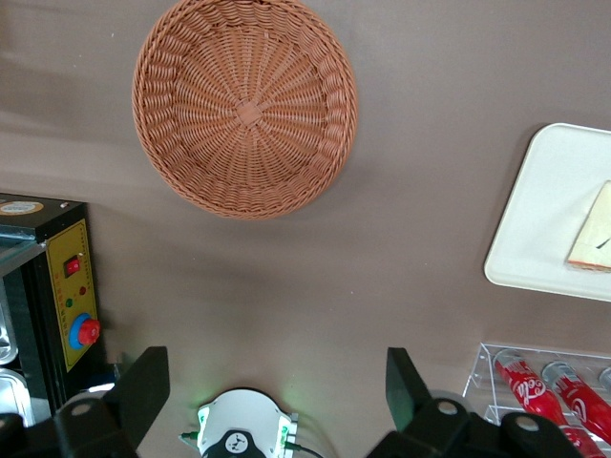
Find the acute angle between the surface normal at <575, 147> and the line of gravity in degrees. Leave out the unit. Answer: 0
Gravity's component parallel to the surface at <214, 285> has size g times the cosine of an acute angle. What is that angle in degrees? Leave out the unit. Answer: 90
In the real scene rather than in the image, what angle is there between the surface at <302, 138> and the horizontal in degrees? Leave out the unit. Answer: 4
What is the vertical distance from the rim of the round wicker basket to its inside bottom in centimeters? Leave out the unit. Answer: 4.6
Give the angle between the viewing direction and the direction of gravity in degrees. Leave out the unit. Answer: 21
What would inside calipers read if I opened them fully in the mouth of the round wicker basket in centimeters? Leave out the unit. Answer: 27.5
